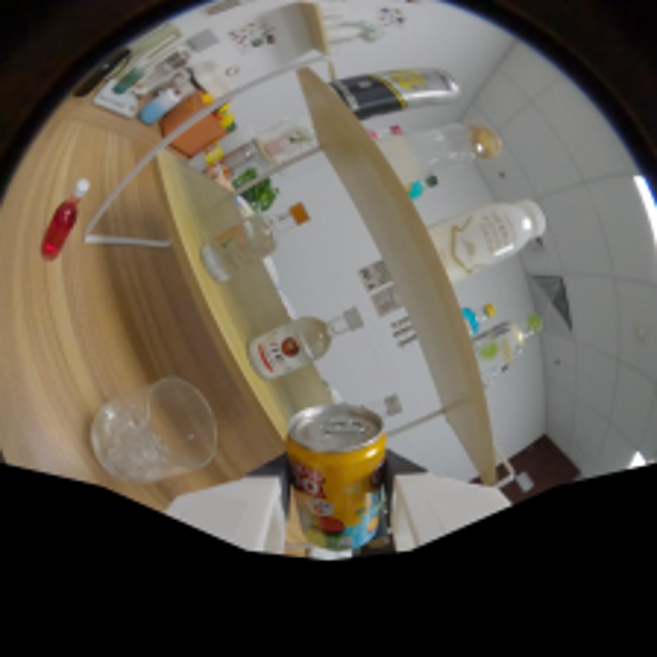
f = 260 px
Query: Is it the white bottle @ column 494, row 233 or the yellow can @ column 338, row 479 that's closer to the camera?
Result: the yellow can
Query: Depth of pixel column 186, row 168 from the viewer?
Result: approximately 21.5 cm
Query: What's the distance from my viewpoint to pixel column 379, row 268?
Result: approximately 194.3 cm
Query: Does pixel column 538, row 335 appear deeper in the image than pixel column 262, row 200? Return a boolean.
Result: true
